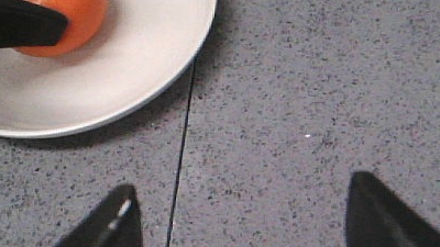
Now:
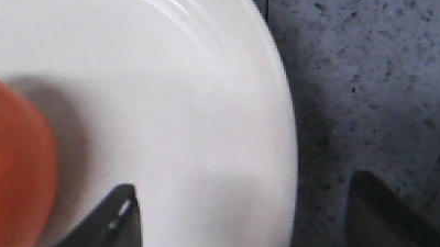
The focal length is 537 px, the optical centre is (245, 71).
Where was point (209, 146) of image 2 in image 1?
[175, 11]
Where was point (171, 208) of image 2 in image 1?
[156, 34]
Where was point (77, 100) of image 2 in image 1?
out of view
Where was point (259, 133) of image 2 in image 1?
out of view
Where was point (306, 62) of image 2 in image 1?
out of view
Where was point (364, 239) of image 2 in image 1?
on the gripper
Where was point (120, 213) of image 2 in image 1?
on the gripper
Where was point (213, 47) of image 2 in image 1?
out of view
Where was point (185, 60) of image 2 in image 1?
out of view
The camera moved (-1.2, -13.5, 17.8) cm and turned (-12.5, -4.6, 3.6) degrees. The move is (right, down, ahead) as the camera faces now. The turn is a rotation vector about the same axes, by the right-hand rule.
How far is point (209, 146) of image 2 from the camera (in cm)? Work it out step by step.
In image 1: (175, 11)
Lens distortion: small
With the camera's turn undone = (175, 11) rotated by (12.5, 4.6, -3.6) degrees = (209, -108)
Disparity in y = -108 - 146 = -254 px
Pixels from centre = -108 - 71 = -179 px
Depth = (focal length * move down - pixels from centre * move ahead) / disparity = (537 * (-13.5) - (-179) * 17.8) / (-254) = (-7249.5 - (-3186.2)) / (-254) = -4063.3 / (-254) = 16.0 cm
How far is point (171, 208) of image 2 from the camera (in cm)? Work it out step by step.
In image 1: (156, 34)
Lens distortion: small
With the camera's turn undone = (156, 34) rotated by (12.5, 4.6, -3.6) degrees = (191, -82)
Disparity in y = -82 - 208 = -290 px
Pixels from centre = -82 - 71 = -153 px
Depth = (focal length * move down - pixels from centre * move ahead) / disparity = (537 * (-13.5) - (-153) * 17.8) / (-290) = (-7249.5 - (-2723.4)) / (-290) = -4526.1 / (-290) = 15.6 cm
